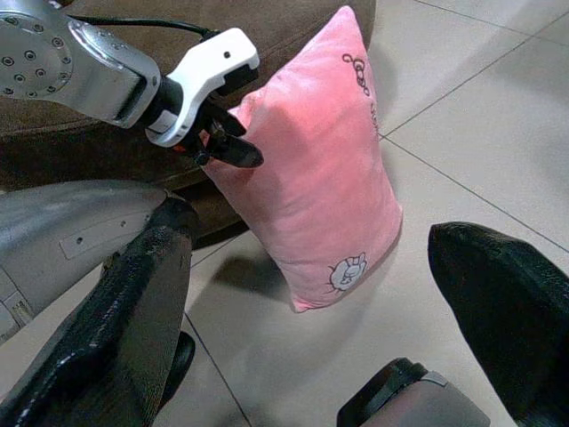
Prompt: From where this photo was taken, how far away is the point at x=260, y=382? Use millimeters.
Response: Depth: 546 mm.

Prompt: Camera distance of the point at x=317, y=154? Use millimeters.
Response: I'd say 425 mm.

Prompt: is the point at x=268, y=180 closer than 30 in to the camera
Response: yes

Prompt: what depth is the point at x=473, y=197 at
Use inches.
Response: About 26.5 in.

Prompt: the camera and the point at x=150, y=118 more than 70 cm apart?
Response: no

